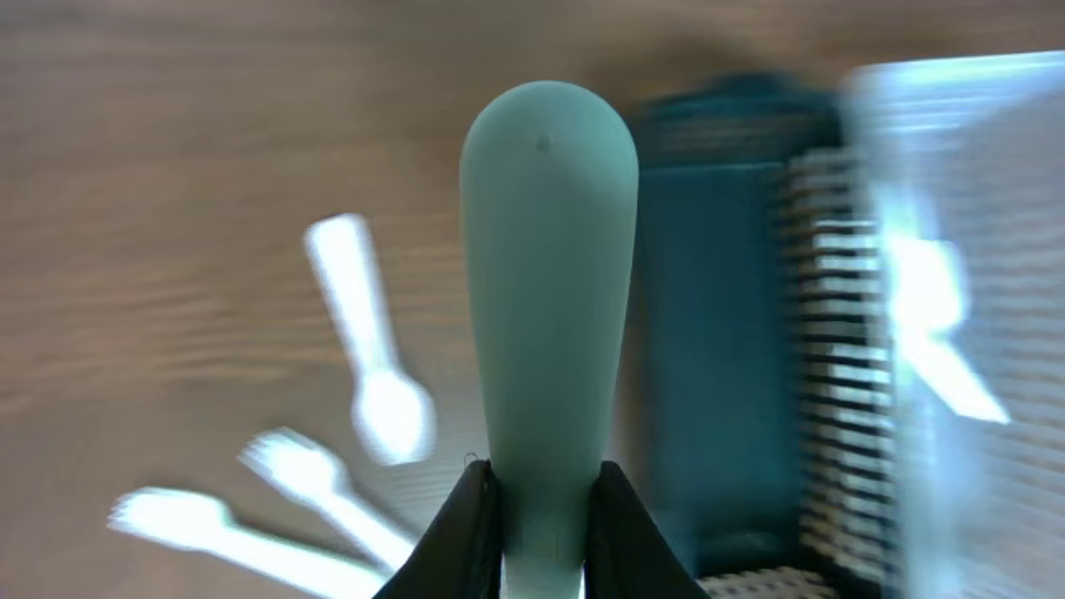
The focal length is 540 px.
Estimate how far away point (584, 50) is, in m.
0.36
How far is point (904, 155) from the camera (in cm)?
37.4
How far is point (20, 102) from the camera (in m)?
0.34
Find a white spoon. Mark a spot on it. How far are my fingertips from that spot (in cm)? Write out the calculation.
Where the fingertips would meet: at (531, 491), depth ~ 9.5 cm
White spoon: at (393, 416), depth ~ 34.2 cm
Ahead = object depth - fingertip depth = 34.2 - 9.5 = 24.7 cm
Right of the fingertips ~ -9.0 cm
Down from the fingertips ~ 4.0 cm
Distance = sqrt(ahead**2 + right**2 + down**2) = sqrt(24.7**2 + (-9.0)**2 + 4.0**2) = 26.6 cm
